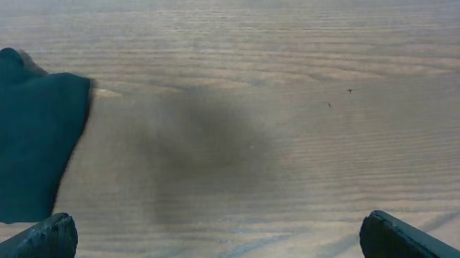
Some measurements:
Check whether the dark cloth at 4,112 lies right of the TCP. No
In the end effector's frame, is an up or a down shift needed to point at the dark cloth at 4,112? Down
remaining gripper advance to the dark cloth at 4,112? About 20.3 cm
